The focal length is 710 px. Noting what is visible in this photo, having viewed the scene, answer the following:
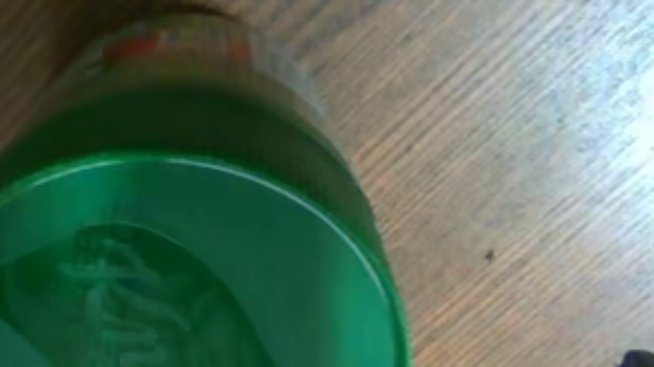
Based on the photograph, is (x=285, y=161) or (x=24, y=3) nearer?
(x=285, y=161)

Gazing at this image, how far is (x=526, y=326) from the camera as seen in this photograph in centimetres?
20.4

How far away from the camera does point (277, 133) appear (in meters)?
0.10

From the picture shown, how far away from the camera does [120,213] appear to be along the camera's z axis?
0.09 m

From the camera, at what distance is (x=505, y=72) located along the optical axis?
0.17 metres

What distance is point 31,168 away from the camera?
8.2 centimetres

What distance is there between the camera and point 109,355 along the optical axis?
9.3 centimetres

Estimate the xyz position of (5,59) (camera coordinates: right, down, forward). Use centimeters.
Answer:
(-7.3, -2.8, 15.3)

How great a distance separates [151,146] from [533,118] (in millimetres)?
119

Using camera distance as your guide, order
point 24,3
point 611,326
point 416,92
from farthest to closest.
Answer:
point 611,326
point 416,92
point 24,3

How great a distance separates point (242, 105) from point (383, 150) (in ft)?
0.27

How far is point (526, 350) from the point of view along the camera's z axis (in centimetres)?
20.8

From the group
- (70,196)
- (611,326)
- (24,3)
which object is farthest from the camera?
(611,326)

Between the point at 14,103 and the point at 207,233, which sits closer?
the point at 207,233

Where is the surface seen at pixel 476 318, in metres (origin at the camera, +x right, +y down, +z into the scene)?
(0.040, 0.036, 0.201)

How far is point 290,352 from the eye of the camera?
96 millimetres

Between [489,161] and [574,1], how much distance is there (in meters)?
0.04

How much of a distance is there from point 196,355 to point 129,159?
2.9cm

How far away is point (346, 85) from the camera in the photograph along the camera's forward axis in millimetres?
167

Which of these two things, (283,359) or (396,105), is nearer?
(283,359)

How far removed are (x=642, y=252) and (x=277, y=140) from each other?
0.14 metres

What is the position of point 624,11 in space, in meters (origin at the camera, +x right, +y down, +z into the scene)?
(0.069, -0.040, 0.169)
